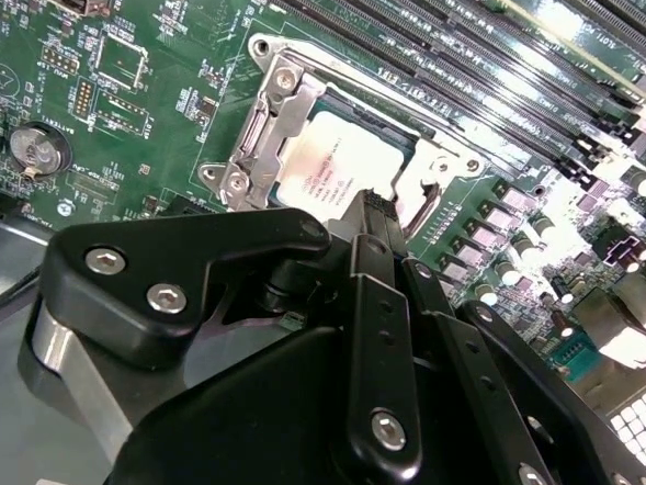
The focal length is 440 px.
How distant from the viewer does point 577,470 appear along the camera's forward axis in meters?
0.083

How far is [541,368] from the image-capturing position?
0.106m

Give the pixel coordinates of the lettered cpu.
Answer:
[331, 162]

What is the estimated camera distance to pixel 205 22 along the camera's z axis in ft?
0.508

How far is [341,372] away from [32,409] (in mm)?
125

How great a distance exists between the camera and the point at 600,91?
0.512 ft

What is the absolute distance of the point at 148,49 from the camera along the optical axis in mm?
161

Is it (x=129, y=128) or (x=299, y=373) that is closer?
(x=299, y=373)

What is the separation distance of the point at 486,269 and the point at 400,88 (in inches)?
3.70

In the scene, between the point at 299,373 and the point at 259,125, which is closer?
the point at 299,373

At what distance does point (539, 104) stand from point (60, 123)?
18.8 centimetres

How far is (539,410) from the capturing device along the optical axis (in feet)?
0.319

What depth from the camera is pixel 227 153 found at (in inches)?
7.07

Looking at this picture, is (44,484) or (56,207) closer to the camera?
(44,484)

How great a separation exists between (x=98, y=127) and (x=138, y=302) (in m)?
0.136

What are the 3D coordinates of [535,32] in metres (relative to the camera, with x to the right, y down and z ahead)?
(0.074, -0.073, 0.148)

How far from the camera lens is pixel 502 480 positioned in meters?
0.063

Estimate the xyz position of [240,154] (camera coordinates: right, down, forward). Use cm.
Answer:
(-3.3, -3.5, 17.3)
